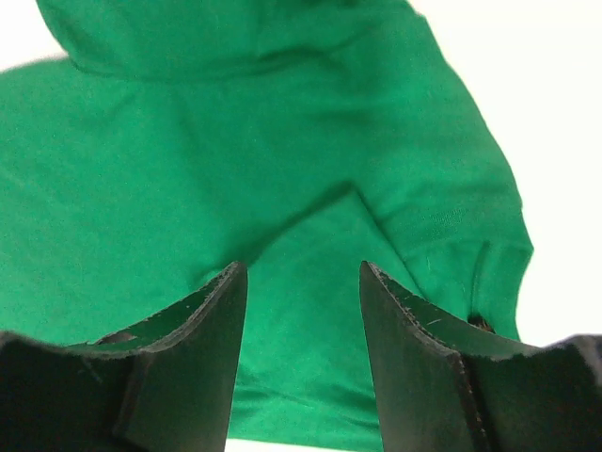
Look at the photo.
For the surface at (377, 327) versus the green cloth at (236, 140), closer to the camera is the surface at (377, 327).
For the surface at (579, 23) versus the surface at (404, 262), closer to the camera is the surface at (579, 23).
For the surface at (477, 288) versus the surface at (353, 395), closer to the camera is the surface at (477, 288).
The direct distance between the surface at (291, 24) and the green cloth at (236, 140) works out to 0.072 m.
Judging by eye, the surface at (291, 24) is 0.189 m from the camera.
The z-distance from the camera to the surface at (477, 220) is 0.200 m.
